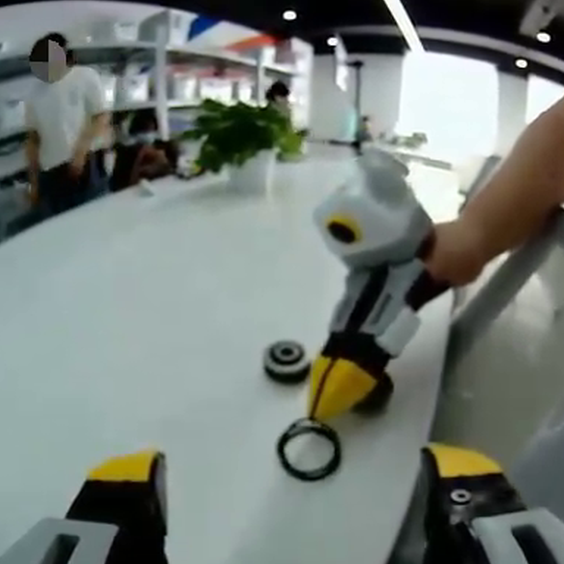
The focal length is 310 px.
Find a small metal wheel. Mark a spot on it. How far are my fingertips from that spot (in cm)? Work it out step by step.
Where the fingertips would meet: at (295, 456), depth ~ 11.6 cm
Small metal wheel: at (285, 356), depth ~ 27.7 cm
Ahead = object depth - fingertip depth = 27.7 - 11.6 = 16.1 cm
Right of the fingertips ~ -0.4 cm
Down from the fingertips ~ -1.8 cm
Straight-line distance = sqrt(ahead**2 + right**2 + down**2) = sqrt(16.1**2 + (-0.4)**2 + (-1.8)**2) = 16.2 cm
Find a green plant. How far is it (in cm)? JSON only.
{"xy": [240, 131], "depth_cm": 75.6}
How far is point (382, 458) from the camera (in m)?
0.206
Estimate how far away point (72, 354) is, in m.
0.296
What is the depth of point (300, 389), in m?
0.265
